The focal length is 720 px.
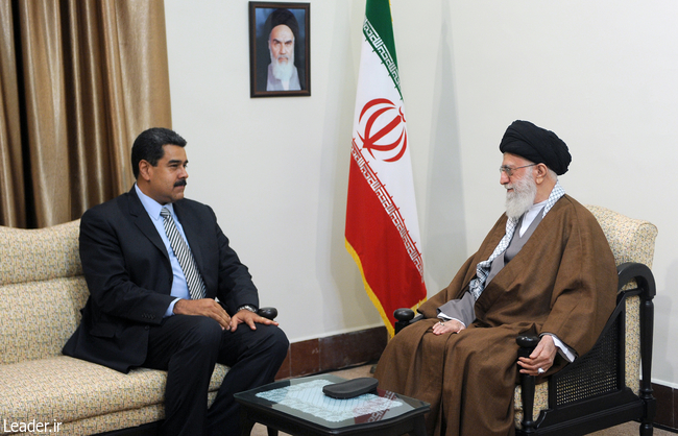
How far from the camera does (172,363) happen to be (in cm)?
295

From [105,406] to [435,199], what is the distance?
256 cm

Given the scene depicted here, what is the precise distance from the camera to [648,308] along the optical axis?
3088 mm

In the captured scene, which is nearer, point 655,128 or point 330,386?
point 330,386

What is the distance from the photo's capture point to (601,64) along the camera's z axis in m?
3.64

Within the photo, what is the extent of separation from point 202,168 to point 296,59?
897mm

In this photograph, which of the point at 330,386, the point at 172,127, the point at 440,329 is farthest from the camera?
the point at 172,127

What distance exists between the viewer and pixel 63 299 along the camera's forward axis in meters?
3.28

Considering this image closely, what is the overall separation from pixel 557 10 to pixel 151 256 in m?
2.44

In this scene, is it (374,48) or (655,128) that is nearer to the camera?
(655,128)

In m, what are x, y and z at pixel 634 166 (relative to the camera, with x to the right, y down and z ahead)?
(1.45, -0.25, 3.54)

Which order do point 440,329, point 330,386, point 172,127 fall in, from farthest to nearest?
point 172,127 → point 440,329 → point 330,386

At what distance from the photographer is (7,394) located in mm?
2682

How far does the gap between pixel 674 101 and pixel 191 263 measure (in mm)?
2371

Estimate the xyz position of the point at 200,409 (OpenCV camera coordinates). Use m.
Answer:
(-0.57, 0.79, 2.96)

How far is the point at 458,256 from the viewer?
4512mm

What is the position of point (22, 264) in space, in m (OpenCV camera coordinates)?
(-1.41, 0.21, 3.21)

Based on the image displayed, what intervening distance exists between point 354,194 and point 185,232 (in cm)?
121

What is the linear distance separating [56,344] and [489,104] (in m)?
2.68

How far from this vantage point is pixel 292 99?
443 centimetres

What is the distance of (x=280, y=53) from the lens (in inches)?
170

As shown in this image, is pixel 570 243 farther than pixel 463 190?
No

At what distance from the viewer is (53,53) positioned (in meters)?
3.50
